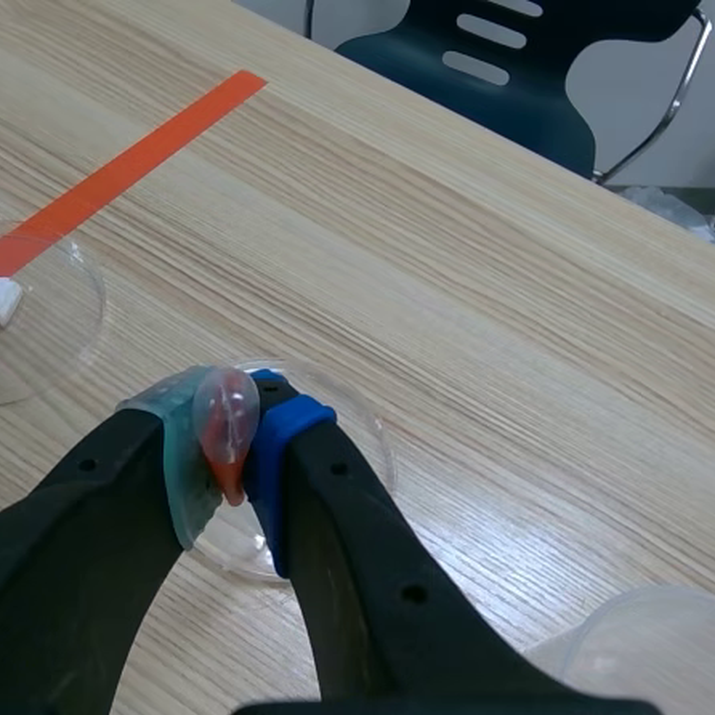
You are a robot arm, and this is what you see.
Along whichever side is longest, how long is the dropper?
0.9 inches
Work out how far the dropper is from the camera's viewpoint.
4.2 inches
